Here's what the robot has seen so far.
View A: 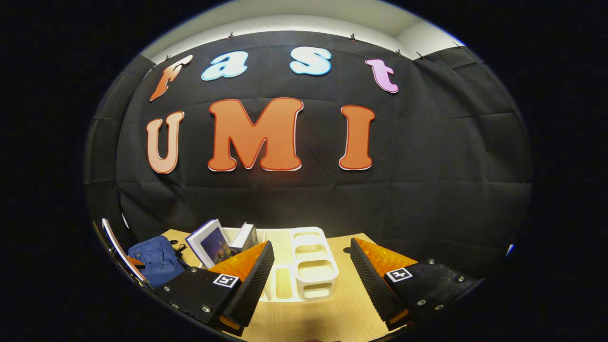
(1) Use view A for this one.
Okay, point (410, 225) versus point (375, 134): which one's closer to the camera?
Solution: point (375, 134)
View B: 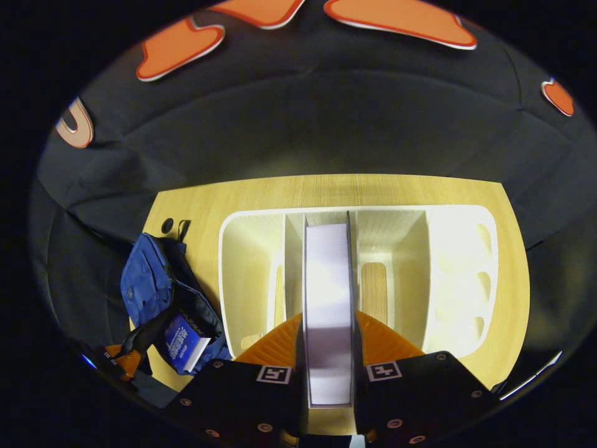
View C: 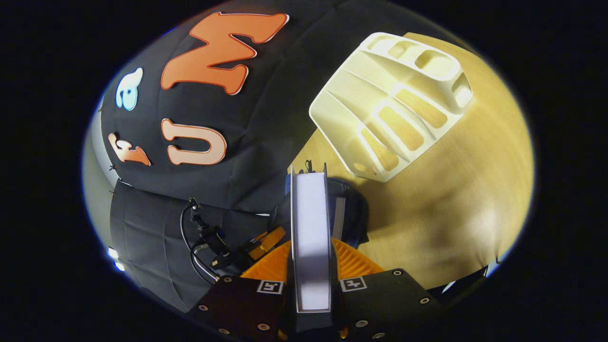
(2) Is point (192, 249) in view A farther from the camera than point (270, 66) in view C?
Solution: No.
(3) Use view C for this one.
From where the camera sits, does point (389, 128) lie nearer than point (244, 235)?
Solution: Yes.
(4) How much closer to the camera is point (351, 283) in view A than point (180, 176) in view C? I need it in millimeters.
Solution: 260
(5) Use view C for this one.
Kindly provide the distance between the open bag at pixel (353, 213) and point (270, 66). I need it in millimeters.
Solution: 529
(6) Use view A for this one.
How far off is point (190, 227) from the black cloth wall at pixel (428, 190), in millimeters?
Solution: 1287
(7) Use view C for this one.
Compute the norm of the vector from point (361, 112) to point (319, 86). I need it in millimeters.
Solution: 193
